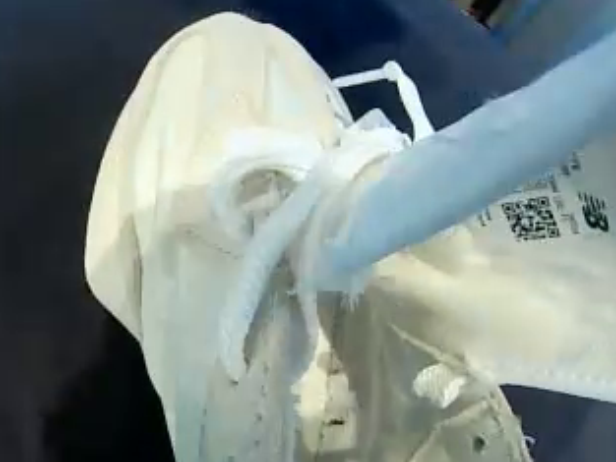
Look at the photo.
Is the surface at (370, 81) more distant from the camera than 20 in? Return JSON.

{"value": false}

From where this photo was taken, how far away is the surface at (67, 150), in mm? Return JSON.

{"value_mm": 205}

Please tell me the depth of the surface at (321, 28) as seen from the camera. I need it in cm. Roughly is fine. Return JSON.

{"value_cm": 28}

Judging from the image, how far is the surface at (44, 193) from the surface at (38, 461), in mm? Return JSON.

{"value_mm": 144}

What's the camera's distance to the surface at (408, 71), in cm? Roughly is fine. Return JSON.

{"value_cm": 28}

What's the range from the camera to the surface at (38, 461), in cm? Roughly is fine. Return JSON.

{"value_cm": 15}

